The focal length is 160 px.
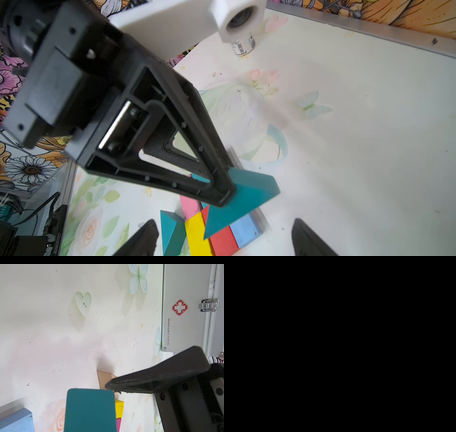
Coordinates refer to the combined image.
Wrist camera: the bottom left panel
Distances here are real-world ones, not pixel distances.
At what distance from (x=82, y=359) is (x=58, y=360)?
0.04m

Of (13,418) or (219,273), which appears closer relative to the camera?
(13,418)

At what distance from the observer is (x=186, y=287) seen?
473 mm

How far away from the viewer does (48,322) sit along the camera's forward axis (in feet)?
0.61

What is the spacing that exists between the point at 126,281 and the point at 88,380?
7.67 inches

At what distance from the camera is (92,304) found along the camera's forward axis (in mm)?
252

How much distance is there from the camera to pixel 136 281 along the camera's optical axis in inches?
14.47

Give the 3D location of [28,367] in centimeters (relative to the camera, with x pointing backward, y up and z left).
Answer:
(-17.0, -2.0, 9.2)

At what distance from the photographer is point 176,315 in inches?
19.74

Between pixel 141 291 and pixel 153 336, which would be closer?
pixel 141 291

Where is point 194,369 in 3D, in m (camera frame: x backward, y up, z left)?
(-0.142, -0.017, -0.066)

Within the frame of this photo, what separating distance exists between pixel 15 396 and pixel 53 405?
54mm

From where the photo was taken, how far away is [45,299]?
0.18m

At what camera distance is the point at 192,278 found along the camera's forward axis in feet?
1.52

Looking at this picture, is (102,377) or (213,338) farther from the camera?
(213,338)

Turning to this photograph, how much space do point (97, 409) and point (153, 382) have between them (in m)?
0.07

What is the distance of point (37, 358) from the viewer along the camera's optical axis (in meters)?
0.18

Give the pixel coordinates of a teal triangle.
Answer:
[91, 428]
